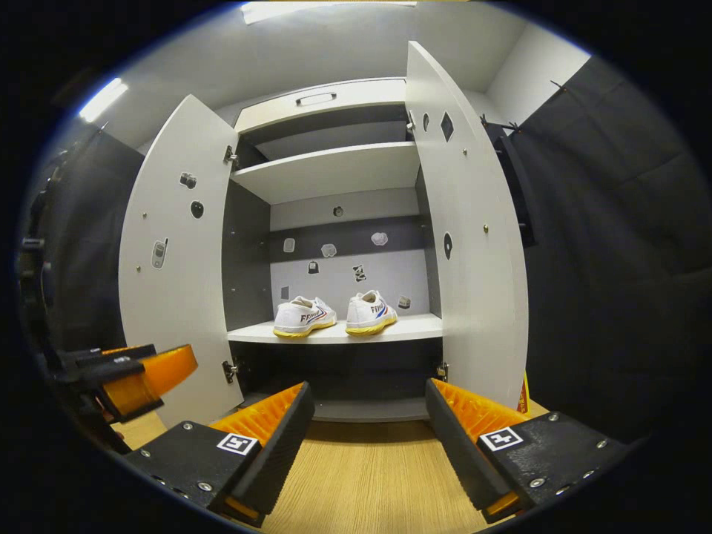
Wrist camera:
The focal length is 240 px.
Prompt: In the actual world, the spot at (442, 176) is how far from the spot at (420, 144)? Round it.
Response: The vector from the spot at (442, 176) to the spot at (420, 144) has a length of 17 centimetres.

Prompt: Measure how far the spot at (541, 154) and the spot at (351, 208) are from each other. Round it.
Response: In the real scene, the spot at (541, 154) and the spot at (351, 208) are separated by 100 centimetres, point to point.

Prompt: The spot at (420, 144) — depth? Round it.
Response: Relative to the camera, the spot at (420, 144) sits at a depth of 42 centimetres.

